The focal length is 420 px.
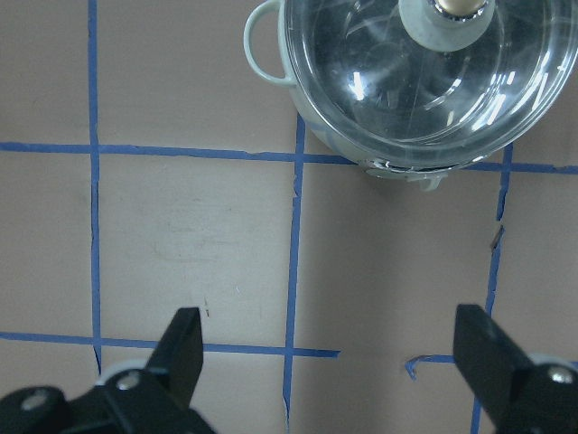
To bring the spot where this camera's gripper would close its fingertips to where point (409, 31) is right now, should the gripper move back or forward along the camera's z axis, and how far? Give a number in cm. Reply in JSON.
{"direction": "forward", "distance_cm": 14.0}

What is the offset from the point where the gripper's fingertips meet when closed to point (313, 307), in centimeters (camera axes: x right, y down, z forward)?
(0.9, 7.1, 34.3)

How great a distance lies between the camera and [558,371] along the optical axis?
10.1 centimetres

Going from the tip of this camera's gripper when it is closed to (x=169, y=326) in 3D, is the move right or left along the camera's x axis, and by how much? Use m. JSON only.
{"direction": "left", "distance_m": 0.050}

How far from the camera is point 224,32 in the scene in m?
0.464

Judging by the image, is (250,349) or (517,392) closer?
(517,392)

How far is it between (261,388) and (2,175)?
1.296ft

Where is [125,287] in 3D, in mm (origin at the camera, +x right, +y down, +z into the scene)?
(-203, 85, 503)

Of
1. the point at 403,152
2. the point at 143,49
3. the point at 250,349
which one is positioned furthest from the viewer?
the point at 250,349

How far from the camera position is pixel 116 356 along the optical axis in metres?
0.515

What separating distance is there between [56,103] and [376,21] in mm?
361

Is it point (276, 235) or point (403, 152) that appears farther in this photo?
point (276, 235)

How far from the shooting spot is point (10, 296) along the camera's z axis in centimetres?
50.6

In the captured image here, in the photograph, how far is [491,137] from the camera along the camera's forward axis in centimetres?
34.3

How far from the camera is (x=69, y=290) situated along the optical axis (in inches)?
19.86

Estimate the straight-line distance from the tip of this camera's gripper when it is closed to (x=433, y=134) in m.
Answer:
0.307

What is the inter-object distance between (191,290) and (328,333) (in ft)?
0.559

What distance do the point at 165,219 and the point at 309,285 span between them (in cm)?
18.5

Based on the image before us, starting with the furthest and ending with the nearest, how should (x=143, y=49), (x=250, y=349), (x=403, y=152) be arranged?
1. (x=250, y=349)
2. (x=143, y=49)
3. (x=403, y=152)

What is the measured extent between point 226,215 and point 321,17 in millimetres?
233

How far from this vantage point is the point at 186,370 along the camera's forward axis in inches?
4.93

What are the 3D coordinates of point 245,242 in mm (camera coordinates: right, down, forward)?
(-60, 32, 494)

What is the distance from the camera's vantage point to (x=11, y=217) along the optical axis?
1.620 ft

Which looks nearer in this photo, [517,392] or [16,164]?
[517,392]

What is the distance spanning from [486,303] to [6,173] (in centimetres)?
58.0

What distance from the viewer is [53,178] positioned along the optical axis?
48.7cm

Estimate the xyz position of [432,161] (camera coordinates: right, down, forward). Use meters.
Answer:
(0.111, -0.044, 0.347)
